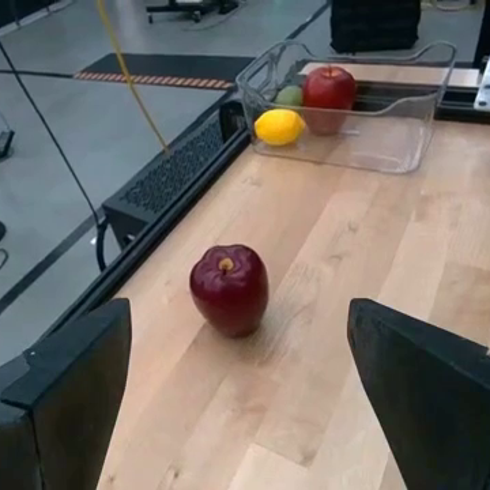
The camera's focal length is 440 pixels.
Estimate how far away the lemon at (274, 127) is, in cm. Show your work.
True span ≈ 6.8 cm
Edges: (255, 127), (302, 127)
Span in the image = 302 - 255 = 47 px
Depth = focal length × true span / span in the image = 440 × 6.8 / 47 = 63.7 cm
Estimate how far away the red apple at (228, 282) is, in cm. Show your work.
True span ≈ 7.9 cm
Edges: (228, 247), (228, 335)
Span in the image = 335 - 247 = 88 px
Depth = focal length × true span / span in the image = 440 × 7.9 / 88 = 39.5 cm
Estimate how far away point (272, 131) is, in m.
0.614
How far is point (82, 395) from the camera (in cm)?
7.5
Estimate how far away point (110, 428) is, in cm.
9.2
